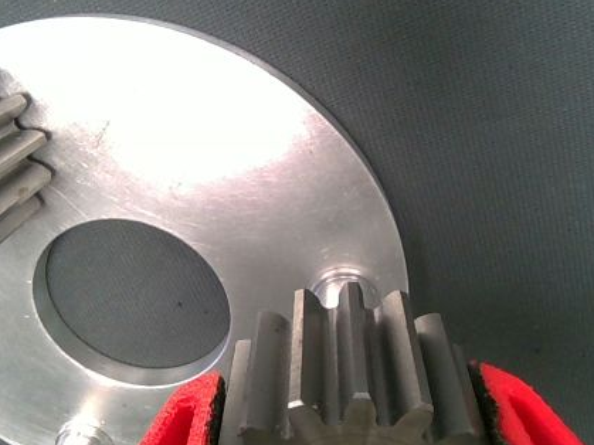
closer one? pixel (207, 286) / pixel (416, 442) pixel (416, 442)
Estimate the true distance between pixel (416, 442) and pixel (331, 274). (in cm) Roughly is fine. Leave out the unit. 6
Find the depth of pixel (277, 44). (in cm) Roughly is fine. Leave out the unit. 12
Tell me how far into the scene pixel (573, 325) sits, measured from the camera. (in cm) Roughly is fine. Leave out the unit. 14
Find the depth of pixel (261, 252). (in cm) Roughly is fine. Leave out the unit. 13
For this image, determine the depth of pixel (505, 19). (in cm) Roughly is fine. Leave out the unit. 11
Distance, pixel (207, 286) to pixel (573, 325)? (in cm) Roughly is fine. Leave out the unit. 10
